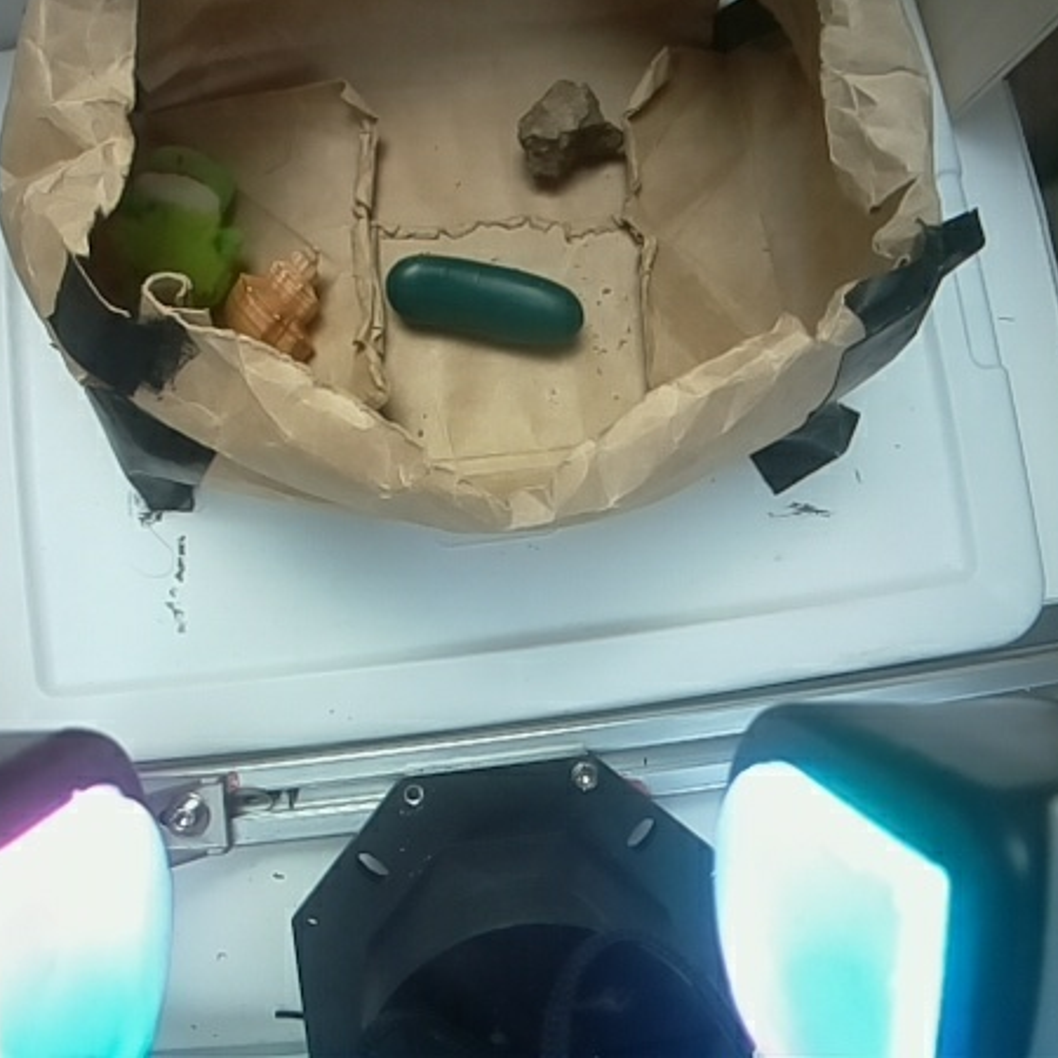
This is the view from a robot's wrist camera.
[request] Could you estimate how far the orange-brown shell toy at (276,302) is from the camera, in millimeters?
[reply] About 278 millimeters from the camera.
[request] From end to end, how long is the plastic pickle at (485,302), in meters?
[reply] Roughly 0.074 meters at its longest.
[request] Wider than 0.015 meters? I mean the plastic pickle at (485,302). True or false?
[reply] true
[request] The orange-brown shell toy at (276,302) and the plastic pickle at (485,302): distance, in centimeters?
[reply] Estimated: 7.6 centimeters.
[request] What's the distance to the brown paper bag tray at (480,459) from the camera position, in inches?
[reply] The camera is 11.7 inches from the brown paper bag tray at (480,459).
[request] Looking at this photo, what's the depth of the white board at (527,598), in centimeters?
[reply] Around 29.4 centimeters.
